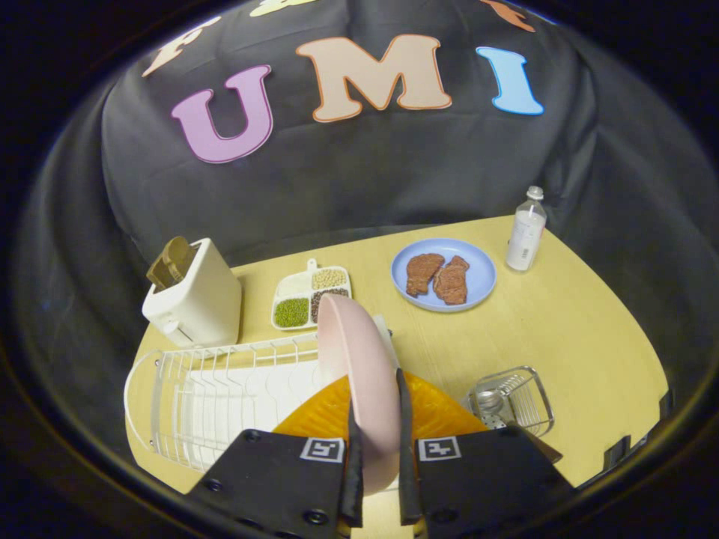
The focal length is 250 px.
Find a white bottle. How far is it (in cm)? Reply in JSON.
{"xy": [529, 215], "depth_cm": 36.3}
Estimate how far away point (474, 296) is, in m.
0.408
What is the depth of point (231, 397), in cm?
27.6
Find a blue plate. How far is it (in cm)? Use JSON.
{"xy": [482, 272], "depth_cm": 44.9}
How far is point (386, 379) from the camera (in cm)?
10.4
